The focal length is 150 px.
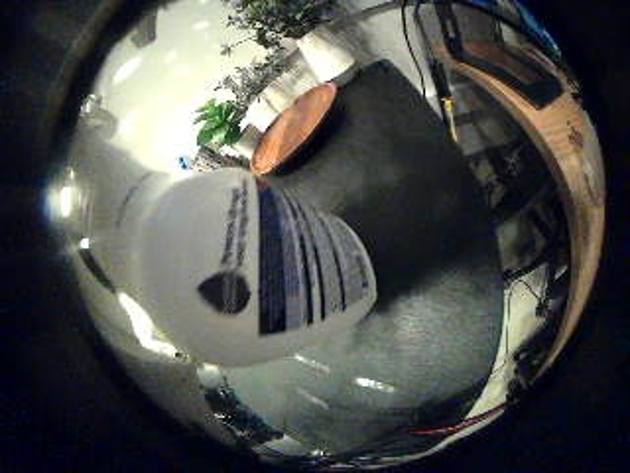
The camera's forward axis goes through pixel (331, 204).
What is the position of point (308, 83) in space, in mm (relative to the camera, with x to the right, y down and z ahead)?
(-95, -395, 419)

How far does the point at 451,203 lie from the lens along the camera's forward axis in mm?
105

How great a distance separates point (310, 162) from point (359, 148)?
94 millimetres

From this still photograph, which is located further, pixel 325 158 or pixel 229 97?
pixel 229 97

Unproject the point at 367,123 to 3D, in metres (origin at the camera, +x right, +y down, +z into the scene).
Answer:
(0.048, -0.116, 0.208)

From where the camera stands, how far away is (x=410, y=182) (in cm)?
13.5

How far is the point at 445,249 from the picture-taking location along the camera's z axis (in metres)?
0.095

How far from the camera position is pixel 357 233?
0.146m

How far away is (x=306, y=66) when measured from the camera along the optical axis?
360 mm

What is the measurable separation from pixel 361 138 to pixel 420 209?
0.432ft

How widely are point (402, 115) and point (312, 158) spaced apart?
15.9 cm

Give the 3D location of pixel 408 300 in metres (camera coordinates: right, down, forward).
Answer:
(0.057, 0.080, 0.094)

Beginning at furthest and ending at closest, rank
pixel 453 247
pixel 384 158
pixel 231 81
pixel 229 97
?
pixel 229 97, pixel 231 81, pixel 384 158, pixel 453 247

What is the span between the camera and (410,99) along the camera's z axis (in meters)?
0.178

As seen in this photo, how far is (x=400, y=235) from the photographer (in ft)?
0.397

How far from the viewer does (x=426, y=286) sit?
9.2 centimetres

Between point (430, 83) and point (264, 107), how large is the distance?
1.824 feet

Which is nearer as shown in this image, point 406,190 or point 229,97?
point 406,190

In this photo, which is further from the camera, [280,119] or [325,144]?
[280,119]

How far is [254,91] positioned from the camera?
13.02 inches

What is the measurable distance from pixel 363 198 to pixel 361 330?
131mm

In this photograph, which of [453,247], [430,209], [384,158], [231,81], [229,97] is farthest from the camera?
[229,97]

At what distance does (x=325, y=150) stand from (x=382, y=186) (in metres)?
0.127
